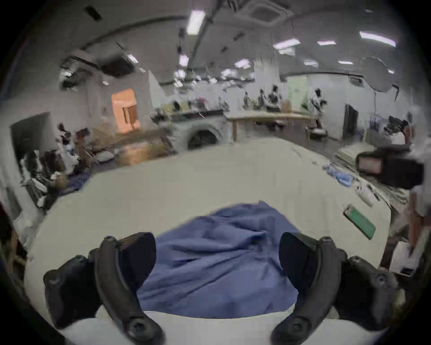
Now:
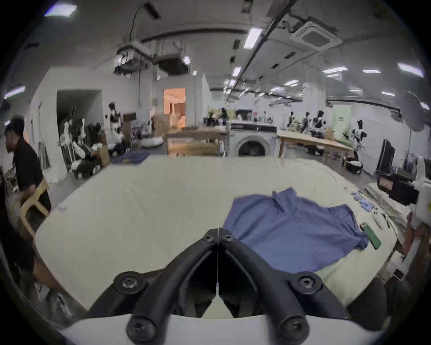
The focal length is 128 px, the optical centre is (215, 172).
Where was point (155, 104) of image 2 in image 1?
[105, 112]
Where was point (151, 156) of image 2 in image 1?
[94, 176]
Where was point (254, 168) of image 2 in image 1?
[197, 163]
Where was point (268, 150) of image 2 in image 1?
[219, 137]
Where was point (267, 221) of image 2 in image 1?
[200, 245]
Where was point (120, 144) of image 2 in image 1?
[77, 165]
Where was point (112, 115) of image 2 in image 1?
[64, 137]
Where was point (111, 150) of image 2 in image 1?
[71, 174]
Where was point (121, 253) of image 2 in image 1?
out of view
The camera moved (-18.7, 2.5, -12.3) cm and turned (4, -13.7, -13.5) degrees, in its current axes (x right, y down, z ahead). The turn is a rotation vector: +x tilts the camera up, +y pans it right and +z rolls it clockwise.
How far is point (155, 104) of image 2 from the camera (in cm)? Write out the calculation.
Match in image 1: (105, 112)
Lens distortion: too large to triangulate
Depth ≈ 520.0 cm
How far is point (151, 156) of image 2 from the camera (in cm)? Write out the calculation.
Match in image 1: (94, 176)
Lens distortion: too large to triangulate
Depth ≈ 101.9 cm
